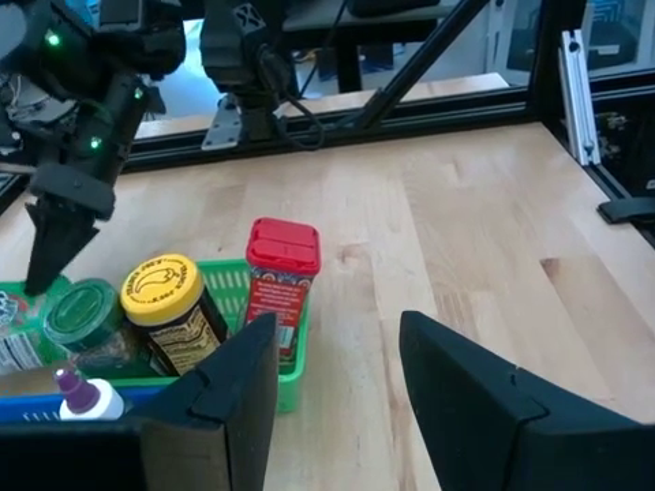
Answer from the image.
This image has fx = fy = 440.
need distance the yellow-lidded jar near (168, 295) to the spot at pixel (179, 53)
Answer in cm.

The distance is about 24.7 centimetres.

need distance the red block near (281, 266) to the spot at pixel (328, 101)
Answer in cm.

The distance is about 47.5 centimetres.

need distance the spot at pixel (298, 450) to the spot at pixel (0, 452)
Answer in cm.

The distance is about 27.2 centimetres.

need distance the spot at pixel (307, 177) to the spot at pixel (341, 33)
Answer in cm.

The distance is about 44.7 centimetres.

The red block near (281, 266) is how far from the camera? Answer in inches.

Somewhere near 10.4 inches.

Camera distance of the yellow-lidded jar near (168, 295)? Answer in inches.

9.7 inches.

